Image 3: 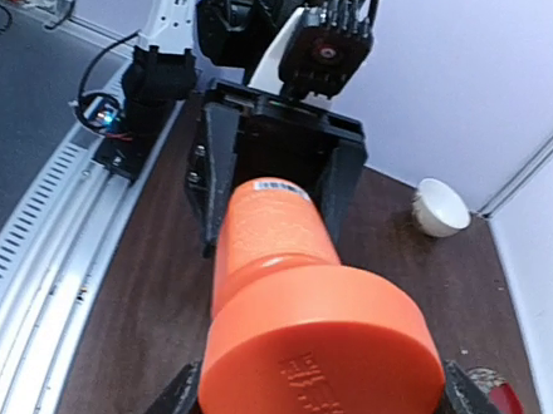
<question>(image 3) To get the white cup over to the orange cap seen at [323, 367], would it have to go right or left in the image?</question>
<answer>Left.</answer>
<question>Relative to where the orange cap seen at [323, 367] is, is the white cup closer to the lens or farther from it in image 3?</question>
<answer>Farther.</answer>
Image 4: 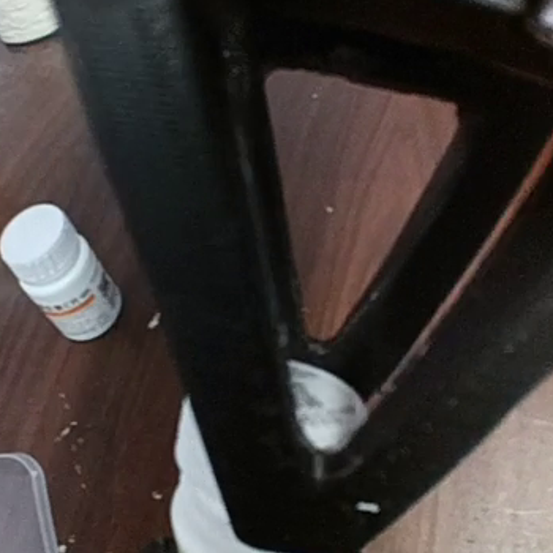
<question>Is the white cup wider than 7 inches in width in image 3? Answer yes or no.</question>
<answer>No.</answer>
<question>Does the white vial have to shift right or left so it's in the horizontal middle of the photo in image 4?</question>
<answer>Right.</answer>
